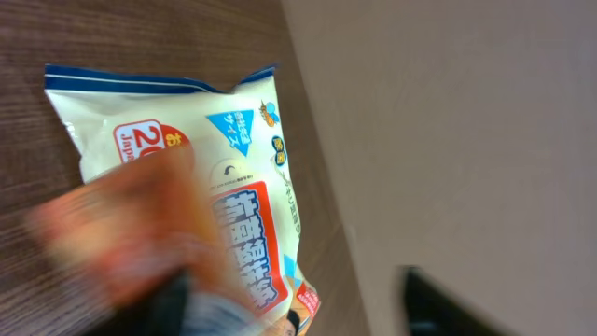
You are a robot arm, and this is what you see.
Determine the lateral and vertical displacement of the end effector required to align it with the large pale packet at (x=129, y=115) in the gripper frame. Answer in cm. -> left 7.9 and up 3.5
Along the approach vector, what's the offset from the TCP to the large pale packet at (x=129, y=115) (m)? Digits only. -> 0.067
